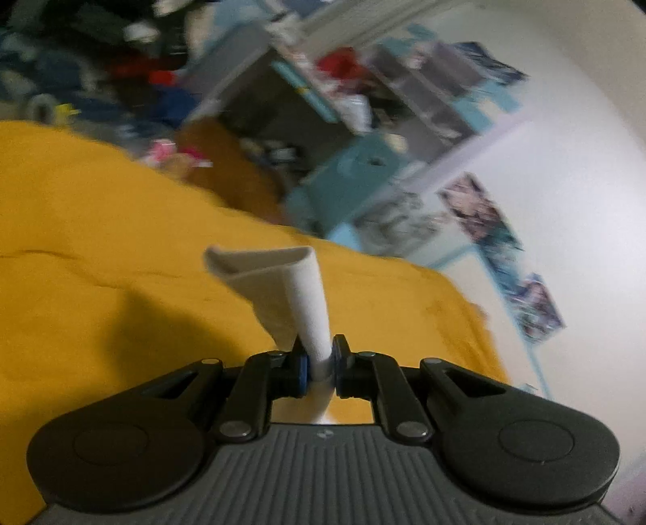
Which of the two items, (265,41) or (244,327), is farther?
(265,41)

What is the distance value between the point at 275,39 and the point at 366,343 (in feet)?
5.603

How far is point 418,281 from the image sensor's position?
1444 millimetres

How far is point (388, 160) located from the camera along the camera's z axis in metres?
1.083

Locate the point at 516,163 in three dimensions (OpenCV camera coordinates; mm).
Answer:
(1425, -804, 1848)

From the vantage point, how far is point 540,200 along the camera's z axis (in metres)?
1.761

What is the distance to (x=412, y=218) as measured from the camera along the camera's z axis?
1.788m

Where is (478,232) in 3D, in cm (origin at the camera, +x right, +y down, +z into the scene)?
(108.7, -27.6, 196.1)

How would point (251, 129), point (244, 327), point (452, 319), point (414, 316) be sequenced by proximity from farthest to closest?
point (251, 129) > point (452, 319) > point (414, 316) > point (244, 327)

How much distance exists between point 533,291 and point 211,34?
286.8 centimetres

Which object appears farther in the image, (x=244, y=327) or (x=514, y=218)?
(x=514, y=218)

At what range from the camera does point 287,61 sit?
1.505 meters

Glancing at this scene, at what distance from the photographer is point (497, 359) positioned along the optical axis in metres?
1.557

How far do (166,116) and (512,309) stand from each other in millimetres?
2491

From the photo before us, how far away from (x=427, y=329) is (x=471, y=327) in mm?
557

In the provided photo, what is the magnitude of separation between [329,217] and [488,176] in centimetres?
149.6

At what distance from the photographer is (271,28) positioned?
1499 mm

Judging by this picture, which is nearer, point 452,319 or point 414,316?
point 414,316

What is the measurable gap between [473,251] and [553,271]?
632mm

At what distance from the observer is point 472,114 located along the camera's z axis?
5.675ft

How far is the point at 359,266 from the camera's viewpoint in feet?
2.639

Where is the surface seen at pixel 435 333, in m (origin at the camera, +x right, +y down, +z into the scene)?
(0.510, 0.290, 1.327)

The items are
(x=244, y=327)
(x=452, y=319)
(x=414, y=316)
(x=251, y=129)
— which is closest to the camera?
(x=244, y=327)
